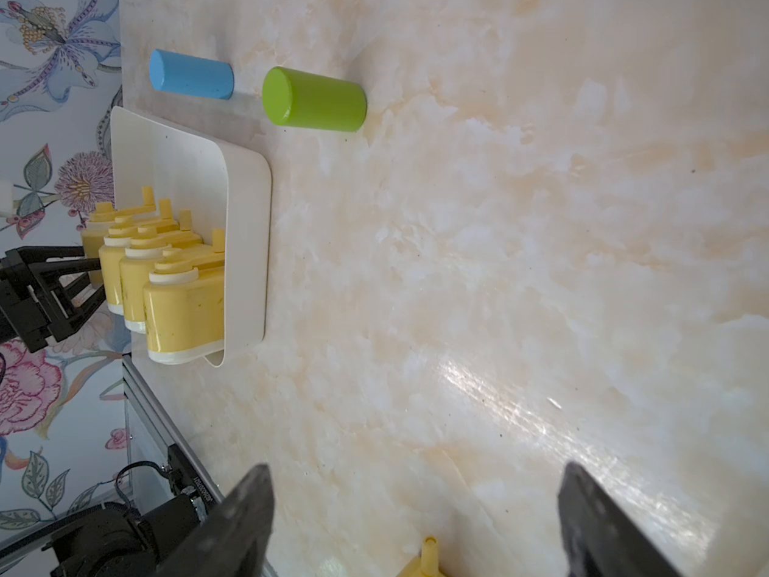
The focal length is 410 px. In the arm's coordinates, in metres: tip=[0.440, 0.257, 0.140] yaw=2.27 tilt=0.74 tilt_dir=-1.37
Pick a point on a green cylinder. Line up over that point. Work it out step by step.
Green cylinder: at (304, 99)
Where the gripper would land: (585, 347)
Gap right in the image: about -0.142 m
Gap up in the image: about 0.115 m
Image right, in the arm's axes = (cos(yaw), sin(yaw)) = (cos(2.27), sin(2.27)) = (-0.644, 0.765)
Image up, in the arm's axes = (-sin(yaw), cos(yaw)) = (-0.765, -0.644)
Move = gap right * image right + gap up * image up = -0.142 * (-0.644, 0.765) + 0.115 * (-0.765, -0.644) = (0.003, -0.183) m
Goal = tip + move = (0.440, 0.257) + (0.003, -0.183) = (0.443, 0.074) m
Distance to move = sqrt(0.003^2 + (-0.183)^2) = 0.183 m
Lined up before the move (within 0.02 m)? 0.183 >= 0.02, so no
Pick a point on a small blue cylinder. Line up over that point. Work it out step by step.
Small blue cylinder: at (179, 74)
Where the gripper would land: (585, 347)
Gap right in the image: about -0.306 m
Gap up in the image: about 0.157 m
Image right, in the arm's axes = (cos(yaw), sin(yaw)) = (cos(2.27), sin(2.27)) = (-0.644, 0.765)
Image up, in the arm's axes = (-sin(yaw), cos(yaw)) = (-0.765, -0.644)
Move = gap right * image right + gap up * image up = -0.306 * (-0.644, 0.765) + 0.157 * (-0.765, -0.644) = (0.077, -0.335) m
Goal = tip + move = (0.440, 0.257) + (0.077, -0.335) = (0.517, -0.078) m
Distance to move = sqrt(0.077^2 + (-0.335)^2) = 0.344 m
Lined up before the move (within 0.02 m)? 0.344 >= 0.02, so no
